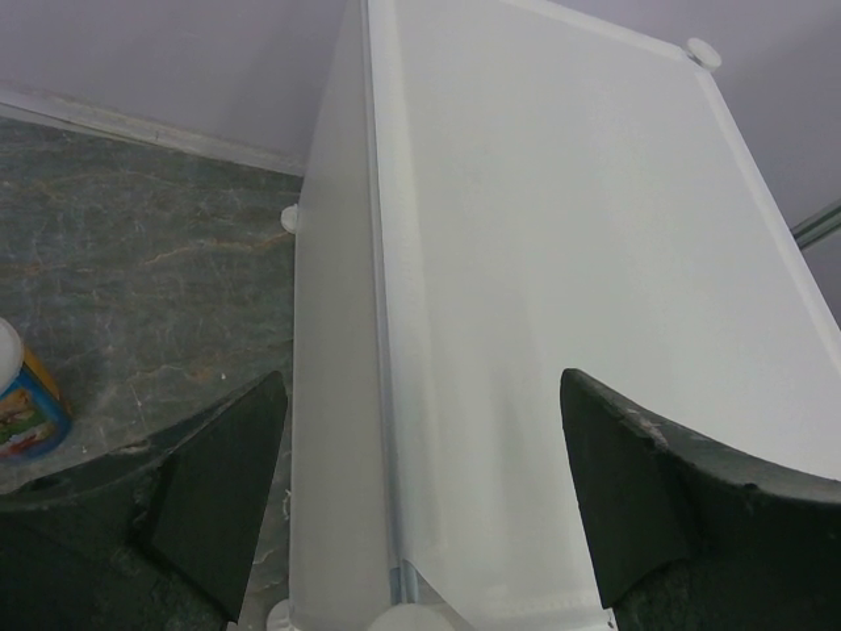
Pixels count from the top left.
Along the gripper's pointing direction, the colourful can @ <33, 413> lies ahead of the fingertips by 9.2 centimetres.
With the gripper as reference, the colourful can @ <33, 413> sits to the left.
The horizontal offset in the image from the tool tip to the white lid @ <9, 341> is 25.2 centimetres left.
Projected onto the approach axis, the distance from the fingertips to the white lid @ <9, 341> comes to 10.6 centimetres.
